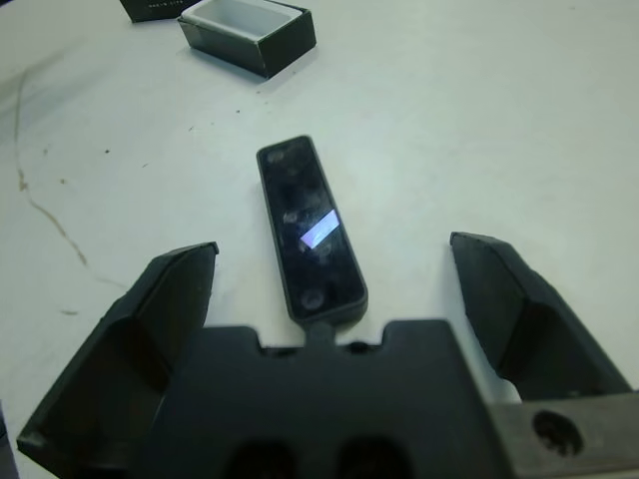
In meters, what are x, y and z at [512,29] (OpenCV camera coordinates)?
(0.116, -0.144, 0.185)

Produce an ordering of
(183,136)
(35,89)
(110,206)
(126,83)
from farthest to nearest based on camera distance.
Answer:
(35,89)
(126,83)
(183,136)
(110,206)

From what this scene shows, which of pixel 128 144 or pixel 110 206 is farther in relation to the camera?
pixel 128 144

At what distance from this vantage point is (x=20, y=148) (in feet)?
0.70

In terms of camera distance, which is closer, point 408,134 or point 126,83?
point 408,134

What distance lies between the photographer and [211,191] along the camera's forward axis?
15.7 cm

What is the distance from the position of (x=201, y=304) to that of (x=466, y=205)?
113 mm

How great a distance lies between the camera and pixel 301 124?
17.2cm

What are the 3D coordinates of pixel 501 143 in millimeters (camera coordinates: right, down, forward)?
(82, -54, 140)

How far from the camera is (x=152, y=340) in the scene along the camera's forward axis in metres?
0.08

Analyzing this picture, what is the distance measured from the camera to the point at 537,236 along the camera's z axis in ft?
0.38

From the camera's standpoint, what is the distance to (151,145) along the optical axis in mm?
186

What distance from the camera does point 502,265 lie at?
0.08 meters

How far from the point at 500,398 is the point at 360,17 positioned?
10.36 inches

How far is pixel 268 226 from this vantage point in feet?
0.46

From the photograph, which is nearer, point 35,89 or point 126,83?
point 126,83

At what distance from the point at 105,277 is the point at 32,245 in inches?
2.46

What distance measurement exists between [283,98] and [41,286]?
0.17 metres

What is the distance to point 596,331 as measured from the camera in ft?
0.31

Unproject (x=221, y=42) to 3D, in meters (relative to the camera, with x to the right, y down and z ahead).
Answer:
(-0.078, -0.153, 0.211)

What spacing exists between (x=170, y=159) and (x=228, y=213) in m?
0.06

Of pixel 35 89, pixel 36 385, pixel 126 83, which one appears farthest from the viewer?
pixel 35 89
